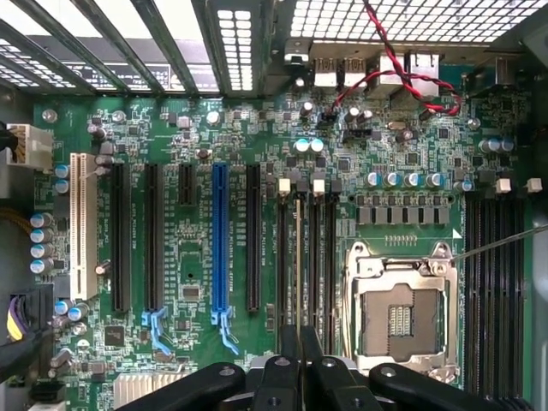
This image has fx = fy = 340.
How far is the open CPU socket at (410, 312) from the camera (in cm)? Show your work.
Real size ≈ 7.2 cm
Edge pixels: (348, 312), (456, 312)
Apparent size = 456 − 348 = 108 px
Distance = focal length × real size ÷ apparent size = 340 × 7.2 ÷ 108 = 22.7 cm
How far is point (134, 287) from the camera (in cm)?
21.0
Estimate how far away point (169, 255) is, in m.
0.212
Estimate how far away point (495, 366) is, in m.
0.220
